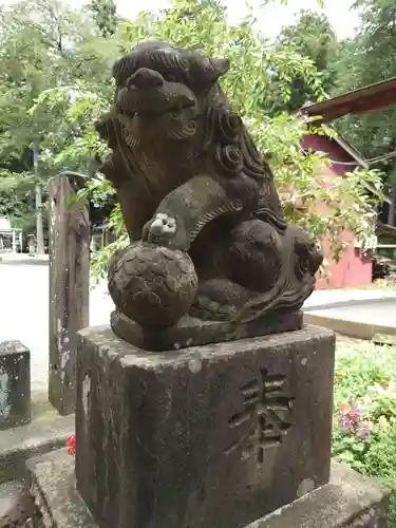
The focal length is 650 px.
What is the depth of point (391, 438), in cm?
251.9
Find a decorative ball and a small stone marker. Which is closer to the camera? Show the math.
Decorative ball: pixel (152, 284), depth ≈ 147.6 cm
Small stone marker: pixel (68, 286), depth ≈ 266.9 cm
Compare the depths: 147.6 < 266.9
Closer: decorative ball
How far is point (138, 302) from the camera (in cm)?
148.1
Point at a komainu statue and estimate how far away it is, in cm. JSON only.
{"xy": [194, 200], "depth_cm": 159.9}
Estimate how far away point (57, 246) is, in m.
2.666
